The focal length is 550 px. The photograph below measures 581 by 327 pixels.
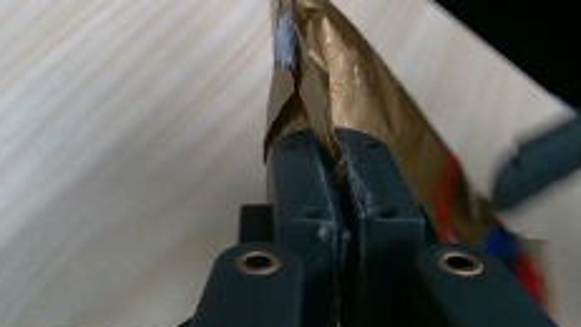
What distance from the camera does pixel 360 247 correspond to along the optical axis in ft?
0.260

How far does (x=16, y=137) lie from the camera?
0.539 feet

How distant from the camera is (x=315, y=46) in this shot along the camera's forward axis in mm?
121

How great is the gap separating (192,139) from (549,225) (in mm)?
180

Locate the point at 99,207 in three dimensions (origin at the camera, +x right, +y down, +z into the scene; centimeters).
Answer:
(-5.9, 1.3, 16.6)

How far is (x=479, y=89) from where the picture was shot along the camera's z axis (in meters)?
0.299

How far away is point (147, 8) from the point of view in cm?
21.6

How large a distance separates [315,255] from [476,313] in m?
0.025

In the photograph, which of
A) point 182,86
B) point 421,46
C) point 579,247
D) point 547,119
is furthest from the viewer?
point 547,119

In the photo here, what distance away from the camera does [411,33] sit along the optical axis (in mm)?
295

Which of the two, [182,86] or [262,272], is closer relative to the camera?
[262,272]

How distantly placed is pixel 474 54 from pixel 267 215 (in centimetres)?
25.9

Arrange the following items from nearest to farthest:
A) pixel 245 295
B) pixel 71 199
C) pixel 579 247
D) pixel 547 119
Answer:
1. pixel 245 295
2. pixel 71 199
3. pixel 579 247
4. pixel 547 119

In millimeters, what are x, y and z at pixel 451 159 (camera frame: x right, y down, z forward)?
(49, -1, 169)

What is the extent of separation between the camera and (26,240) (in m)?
0.151

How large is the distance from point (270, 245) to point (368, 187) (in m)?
0.020

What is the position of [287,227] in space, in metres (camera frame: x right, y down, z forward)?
(0.000, 0.009, 0.080)

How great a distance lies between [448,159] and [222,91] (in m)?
0.092

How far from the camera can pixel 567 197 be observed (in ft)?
0.936

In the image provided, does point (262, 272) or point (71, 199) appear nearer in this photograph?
point (262, 272)

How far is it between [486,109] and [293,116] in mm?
199

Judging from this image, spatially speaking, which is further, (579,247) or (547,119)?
(547,119)

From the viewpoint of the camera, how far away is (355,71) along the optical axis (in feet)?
0.436
